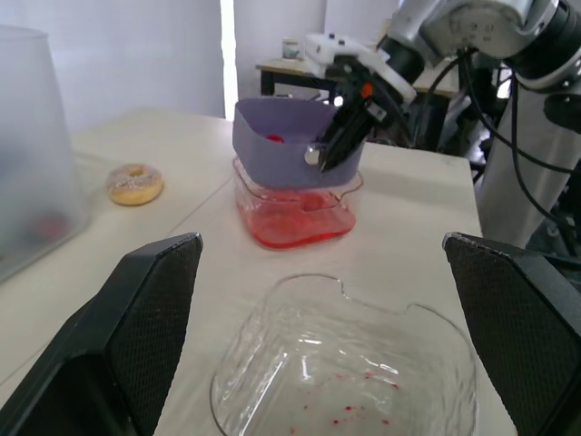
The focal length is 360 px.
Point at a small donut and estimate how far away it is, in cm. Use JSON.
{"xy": [136, 183], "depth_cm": 50.1}
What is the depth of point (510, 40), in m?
0.309
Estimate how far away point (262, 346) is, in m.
0.310
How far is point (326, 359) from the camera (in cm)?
30.7
